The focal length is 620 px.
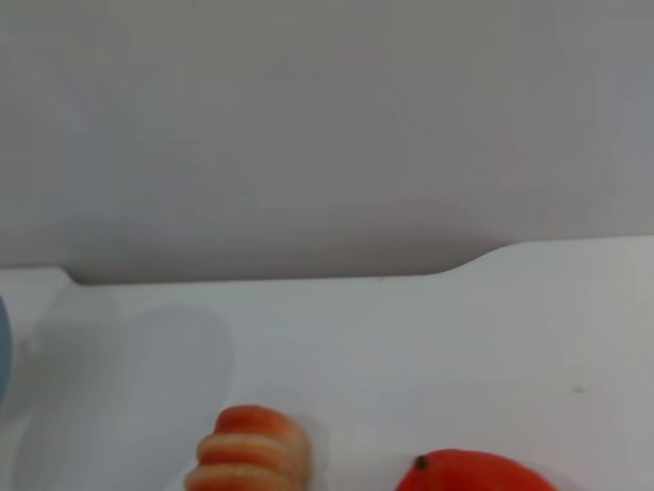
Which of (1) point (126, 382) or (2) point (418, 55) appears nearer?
(2) point (418, 55)

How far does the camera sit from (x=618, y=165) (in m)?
0.363

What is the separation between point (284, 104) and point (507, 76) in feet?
0.417

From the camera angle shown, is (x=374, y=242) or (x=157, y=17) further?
(x=374, y=242)

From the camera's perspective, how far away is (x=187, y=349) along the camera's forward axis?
1.492 feet

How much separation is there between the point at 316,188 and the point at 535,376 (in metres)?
0.184

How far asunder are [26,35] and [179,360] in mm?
232

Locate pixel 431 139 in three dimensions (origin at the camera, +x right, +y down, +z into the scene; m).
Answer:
(0.058, -0.064, 0.369)

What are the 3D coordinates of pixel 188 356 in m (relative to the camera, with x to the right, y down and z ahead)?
(-0.105, 0.079, 0.450)

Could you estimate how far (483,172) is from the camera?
0.382 metres

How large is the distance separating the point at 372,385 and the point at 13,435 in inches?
10.29

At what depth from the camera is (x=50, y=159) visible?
0.440 metres

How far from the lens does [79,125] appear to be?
0.409 m

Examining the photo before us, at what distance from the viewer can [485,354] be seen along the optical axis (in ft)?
1.293

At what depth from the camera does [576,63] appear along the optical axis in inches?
12.33

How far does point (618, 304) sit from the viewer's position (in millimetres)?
394

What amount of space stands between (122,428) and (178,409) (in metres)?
0.041

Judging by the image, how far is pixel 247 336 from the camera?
44.9cm

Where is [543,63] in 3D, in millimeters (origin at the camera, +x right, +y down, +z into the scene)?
(106, -93, 317)

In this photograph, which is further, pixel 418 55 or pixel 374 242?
pixel 374 242

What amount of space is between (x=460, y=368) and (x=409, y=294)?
0.068m
